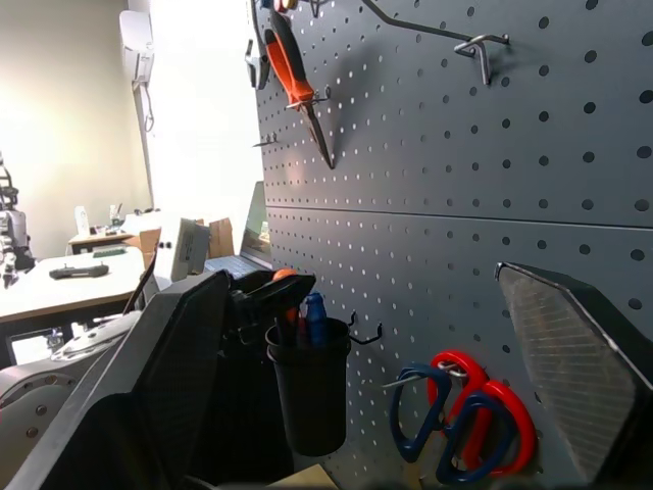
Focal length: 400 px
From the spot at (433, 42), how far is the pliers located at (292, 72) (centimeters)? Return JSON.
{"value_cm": 18.2}

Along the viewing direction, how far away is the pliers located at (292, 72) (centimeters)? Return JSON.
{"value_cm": 42.7}

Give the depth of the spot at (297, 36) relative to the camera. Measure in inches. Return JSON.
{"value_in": 19.4}

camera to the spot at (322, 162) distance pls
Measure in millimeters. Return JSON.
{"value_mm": 478}

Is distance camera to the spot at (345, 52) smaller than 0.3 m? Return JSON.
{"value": false}

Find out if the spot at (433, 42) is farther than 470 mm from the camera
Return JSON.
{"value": false}

